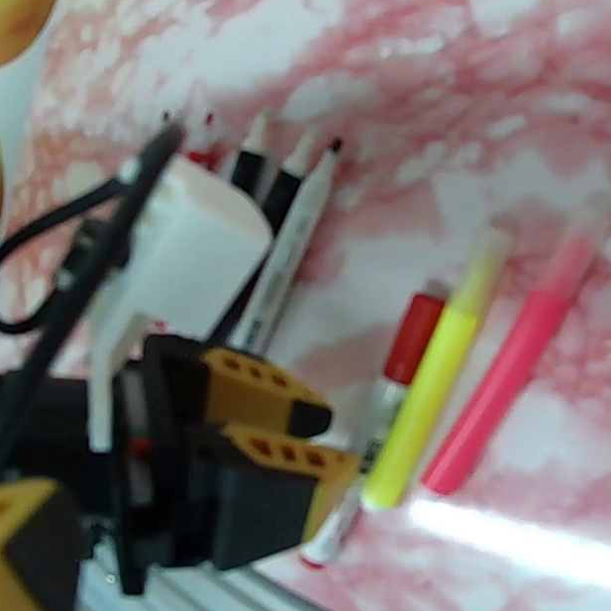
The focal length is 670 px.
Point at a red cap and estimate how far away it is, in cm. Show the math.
Position in the image: (421, 318)
Endpoints: (393, 381), (430, 295)
Span in pixels = sqrt((430 - 393)^2 + (381 - 295)^2) = 94 px
Physical span ≈ 4.0 cm
Depth = focal length * physical span / span in pixels = 670 * 4.0 / 94 = 28.5 cm
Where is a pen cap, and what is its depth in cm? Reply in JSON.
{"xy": [583, 237], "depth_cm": 23.1}
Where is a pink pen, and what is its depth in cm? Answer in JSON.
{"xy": [549, 304], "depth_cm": 23.4}
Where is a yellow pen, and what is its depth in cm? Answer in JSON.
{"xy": [439, 370], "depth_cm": 26.0}
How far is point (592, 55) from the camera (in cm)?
25.2
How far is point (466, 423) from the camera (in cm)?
24.4
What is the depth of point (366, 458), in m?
0.27
